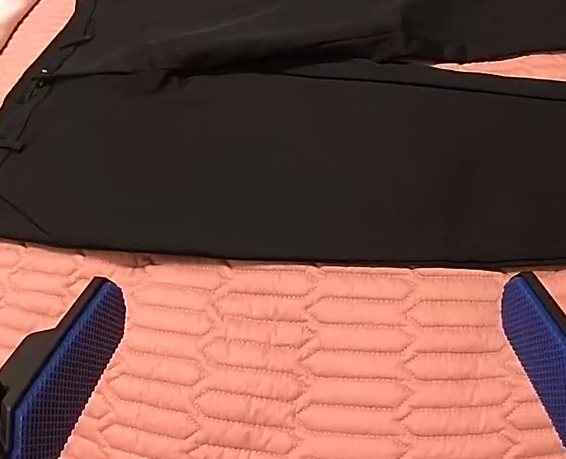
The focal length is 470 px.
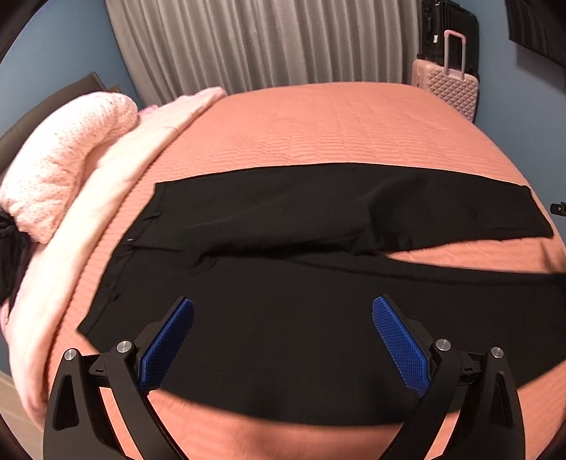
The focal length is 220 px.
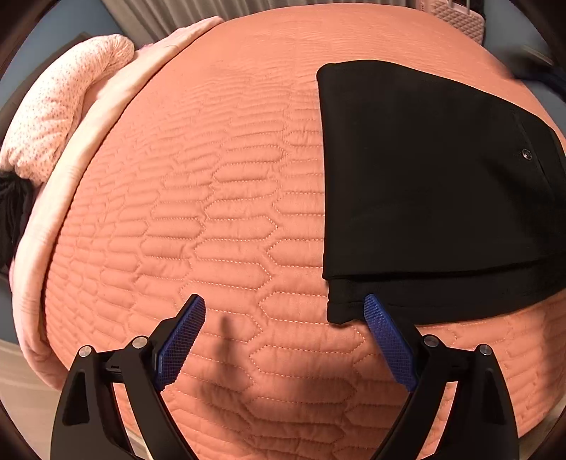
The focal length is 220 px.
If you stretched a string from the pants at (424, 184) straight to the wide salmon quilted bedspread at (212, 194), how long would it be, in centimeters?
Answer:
15.5 cm
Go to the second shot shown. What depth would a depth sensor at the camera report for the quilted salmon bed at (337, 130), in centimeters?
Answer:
48.9 cm
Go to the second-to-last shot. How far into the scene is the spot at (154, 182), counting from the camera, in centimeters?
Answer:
47.8 cm
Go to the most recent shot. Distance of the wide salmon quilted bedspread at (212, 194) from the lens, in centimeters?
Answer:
16.3 cm
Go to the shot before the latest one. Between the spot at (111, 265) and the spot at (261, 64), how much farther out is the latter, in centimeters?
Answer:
81.4 cm
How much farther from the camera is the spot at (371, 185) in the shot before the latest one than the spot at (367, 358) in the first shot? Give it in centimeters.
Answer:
6.0 cm
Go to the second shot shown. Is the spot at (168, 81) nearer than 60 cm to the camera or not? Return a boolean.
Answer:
false
